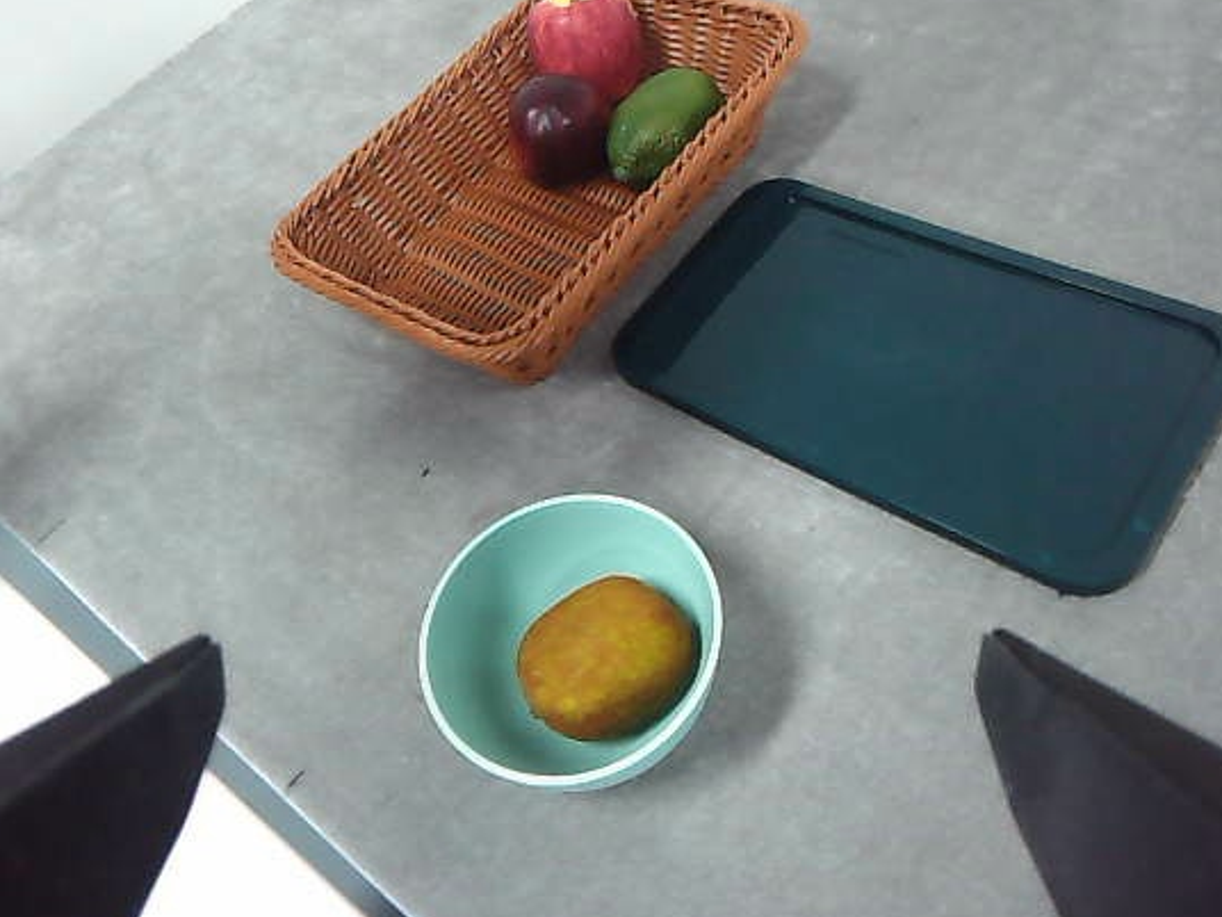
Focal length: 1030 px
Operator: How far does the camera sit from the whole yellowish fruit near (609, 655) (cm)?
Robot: 39.4 cm.
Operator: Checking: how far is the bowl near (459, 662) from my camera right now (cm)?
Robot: 41.3 cm.
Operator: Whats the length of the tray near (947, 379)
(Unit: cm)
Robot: 26.9 cm.
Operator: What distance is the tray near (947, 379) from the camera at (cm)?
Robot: 48.6 cm.
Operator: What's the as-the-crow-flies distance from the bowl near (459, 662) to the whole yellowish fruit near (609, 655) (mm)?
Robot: 64 mm.
